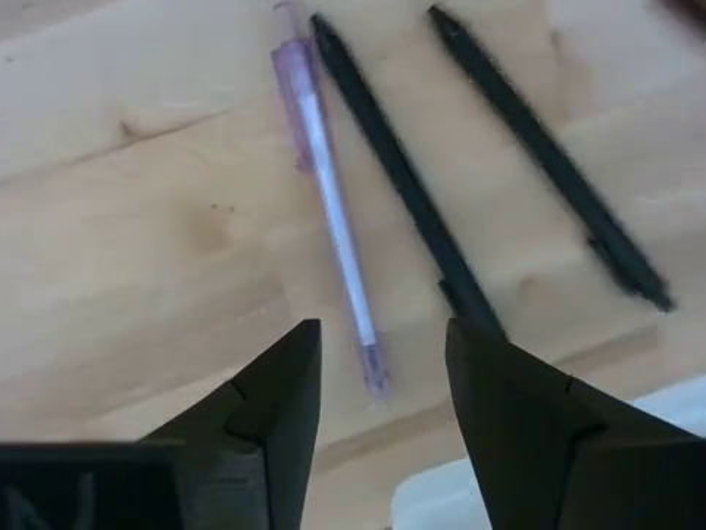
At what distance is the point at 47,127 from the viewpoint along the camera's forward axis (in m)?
0.162

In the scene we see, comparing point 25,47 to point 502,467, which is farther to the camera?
point 25,47

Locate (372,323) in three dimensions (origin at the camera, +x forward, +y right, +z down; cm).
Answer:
(18.1, 0.7, 2.2)

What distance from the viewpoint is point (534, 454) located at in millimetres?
71

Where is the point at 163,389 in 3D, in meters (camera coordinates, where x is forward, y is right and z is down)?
(0.180, -0.072, 0.047)

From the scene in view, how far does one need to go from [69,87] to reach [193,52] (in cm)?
4.3

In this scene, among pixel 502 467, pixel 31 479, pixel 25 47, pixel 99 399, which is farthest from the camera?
pixel 99 399

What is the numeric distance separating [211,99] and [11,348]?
116 millimetres

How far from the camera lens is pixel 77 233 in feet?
0.553

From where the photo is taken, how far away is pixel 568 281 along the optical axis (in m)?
0.187

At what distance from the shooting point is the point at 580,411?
0.218 ft

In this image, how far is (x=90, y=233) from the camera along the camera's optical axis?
169 millimetres

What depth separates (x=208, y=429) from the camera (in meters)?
0.061

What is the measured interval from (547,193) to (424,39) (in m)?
0.073

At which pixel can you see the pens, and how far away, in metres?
(387,147), 0.169 metres

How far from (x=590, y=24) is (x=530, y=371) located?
0.497 ft

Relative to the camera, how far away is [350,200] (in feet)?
0.575

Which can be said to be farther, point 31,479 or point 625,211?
point 625,211
